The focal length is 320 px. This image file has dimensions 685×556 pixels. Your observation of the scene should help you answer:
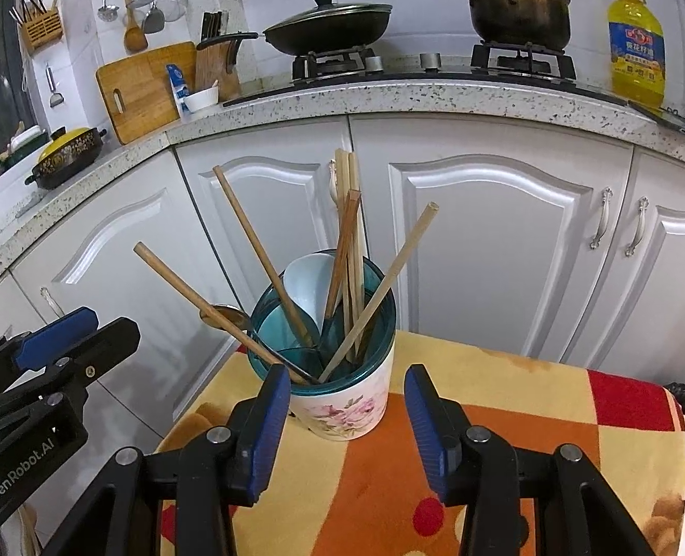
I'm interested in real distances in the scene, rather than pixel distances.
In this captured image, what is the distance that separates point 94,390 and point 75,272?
269 millimetres

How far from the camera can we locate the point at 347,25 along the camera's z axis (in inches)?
21.32

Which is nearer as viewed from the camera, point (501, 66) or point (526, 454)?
point (526, 454)

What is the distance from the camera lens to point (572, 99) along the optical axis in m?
0.279

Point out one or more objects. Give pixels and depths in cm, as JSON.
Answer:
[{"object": "speckled counter", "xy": [391, 96], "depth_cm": 38.8}, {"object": "white floral cup", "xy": [347, 405], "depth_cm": 22.5}, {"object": "metal spoon", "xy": [230, 316], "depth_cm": 23.8}, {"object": "white spoon", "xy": [311, 283], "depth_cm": 28.5}]

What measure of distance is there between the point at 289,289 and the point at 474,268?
1.272ft

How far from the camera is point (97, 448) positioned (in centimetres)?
51.6

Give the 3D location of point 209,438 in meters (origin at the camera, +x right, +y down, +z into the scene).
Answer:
(-0.037, 0.044, 0.076)

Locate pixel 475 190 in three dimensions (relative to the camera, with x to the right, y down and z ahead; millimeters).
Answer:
(205, -136, 453)

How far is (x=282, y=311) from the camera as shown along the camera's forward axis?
28.4cm

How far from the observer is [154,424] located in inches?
27.15

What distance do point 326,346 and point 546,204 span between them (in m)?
0.388

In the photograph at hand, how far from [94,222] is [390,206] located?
1.922 feet

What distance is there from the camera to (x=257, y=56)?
96.2 centimetres

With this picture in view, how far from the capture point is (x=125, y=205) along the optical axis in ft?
1.858

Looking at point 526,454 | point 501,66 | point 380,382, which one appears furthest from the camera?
point 501,66

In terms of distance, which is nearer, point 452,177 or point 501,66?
point 452,177

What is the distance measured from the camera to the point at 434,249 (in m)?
0.556
